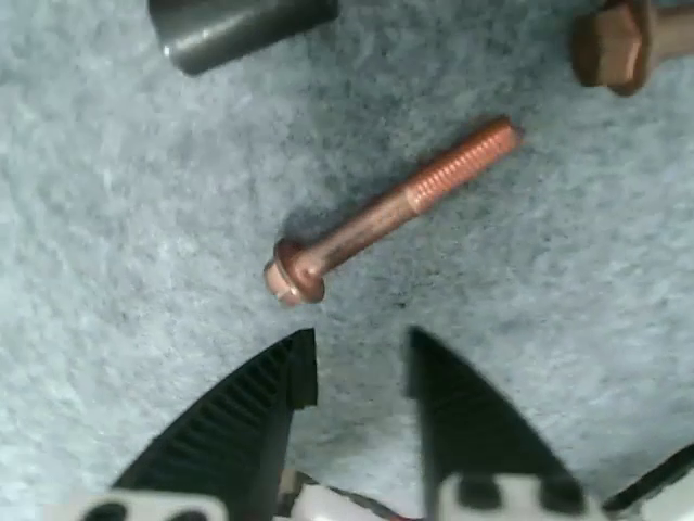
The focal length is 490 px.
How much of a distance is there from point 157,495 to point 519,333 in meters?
0.126

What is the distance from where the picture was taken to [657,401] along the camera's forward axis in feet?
0.603

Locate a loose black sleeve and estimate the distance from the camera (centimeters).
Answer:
(233, 23), 9.4 centimeters

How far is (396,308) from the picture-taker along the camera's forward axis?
0.523 ft

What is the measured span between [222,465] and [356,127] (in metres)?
0.082

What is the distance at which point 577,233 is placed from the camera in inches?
5.49

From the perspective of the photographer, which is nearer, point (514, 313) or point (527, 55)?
point (527, 55)

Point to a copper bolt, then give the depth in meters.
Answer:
(390, 211), 0.125 meters

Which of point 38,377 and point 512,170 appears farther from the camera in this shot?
point 38,377

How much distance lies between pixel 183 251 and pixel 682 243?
146 mm

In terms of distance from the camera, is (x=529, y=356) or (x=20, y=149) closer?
(x=20, y=149)

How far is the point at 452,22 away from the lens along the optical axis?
108 millimetres

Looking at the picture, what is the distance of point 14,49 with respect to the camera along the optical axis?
0.375 ft

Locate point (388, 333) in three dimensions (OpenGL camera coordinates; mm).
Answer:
(15, -25, -166)

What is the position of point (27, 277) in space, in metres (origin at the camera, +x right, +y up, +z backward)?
(-0.101, -0.005, -0.157)

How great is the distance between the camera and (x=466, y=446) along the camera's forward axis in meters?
0.093

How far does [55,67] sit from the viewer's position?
11.7cm

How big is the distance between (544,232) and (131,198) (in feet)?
0.384

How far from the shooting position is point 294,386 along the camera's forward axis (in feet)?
0.376
